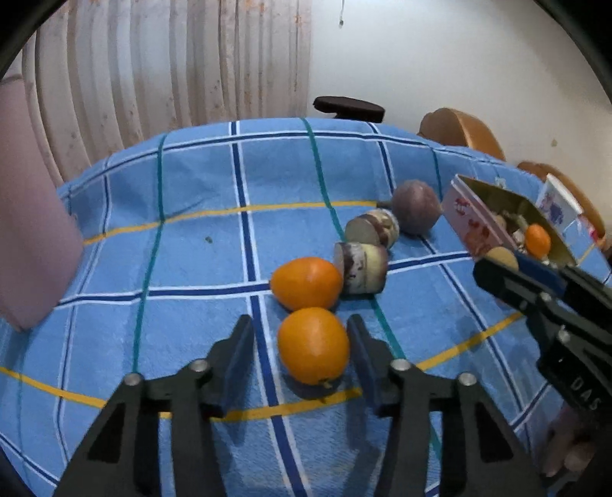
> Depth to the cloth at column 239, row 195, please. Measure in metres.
Somewhere near 0.201 metres.
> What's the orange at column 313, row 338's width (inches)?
Looks like 1.3 inches.
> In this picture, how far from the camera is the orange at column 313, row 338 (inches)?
Somewhere near 4.0 inches.
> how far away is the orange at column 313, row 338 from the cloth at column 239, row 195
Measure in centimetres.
Straight line: 15.0 centimetres.
